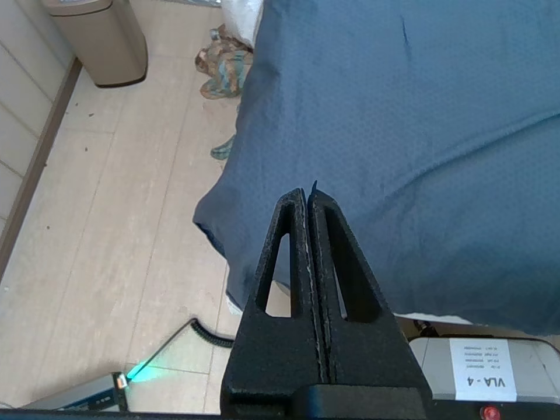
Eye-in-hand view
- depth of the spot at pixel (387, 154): 41 cm
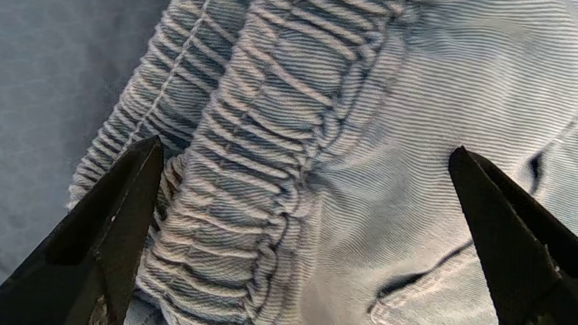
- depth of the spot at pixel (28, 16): 12 cm
